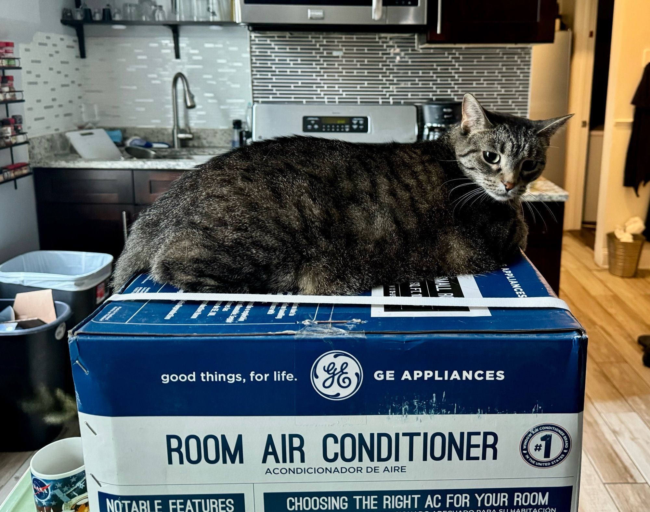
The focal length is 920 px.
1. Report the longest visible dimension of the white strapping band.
About 0.442 m.
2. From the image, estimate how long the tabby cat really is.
About 0.459 m.
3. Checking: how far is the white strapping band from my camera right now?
About 0.896 m.
